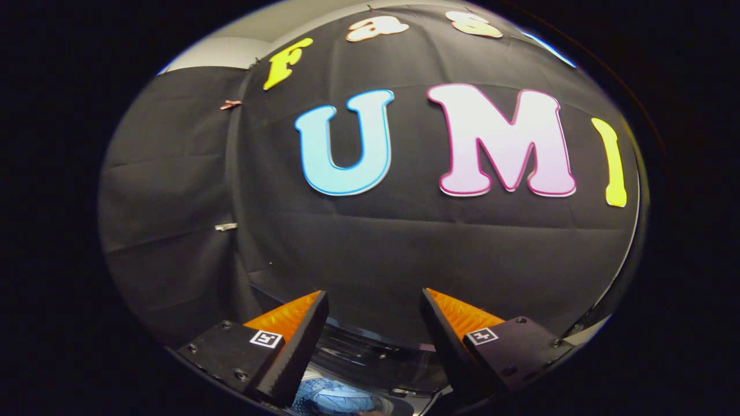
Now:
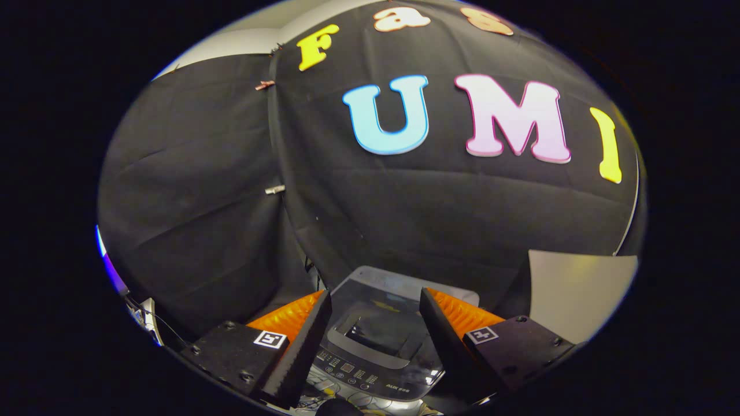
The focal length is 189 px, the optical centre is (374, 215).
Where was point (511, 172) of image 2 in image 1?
[502, 216]
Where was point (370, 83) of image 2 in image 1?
[327, 103]
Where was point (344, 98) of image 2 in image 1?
[297, 122]
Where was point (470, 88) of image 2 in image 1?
[447, 101]
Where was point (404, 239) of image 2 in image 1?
[361, 298]
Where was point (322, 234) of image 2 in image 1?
[273, 281]
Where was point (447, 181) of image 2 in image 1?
[413, 231]
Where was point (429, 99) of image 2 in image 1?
[393, 119]
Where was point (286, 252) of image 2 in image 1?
[238, 294]
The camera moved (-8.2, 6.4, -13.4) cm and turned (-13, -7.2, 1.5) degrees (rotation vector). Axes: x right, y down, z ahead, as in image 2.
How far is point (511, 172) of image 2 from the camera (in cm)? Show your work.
Match in image 1: (502, 216)
Lens distortion: too large to triangulate
Depth: about 42.3 cm
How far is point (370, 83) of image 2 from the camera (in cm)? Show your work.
Match in image 1: (327, 103)
Lens distortion: too large to triangulate
Depth: about 49.9 cm
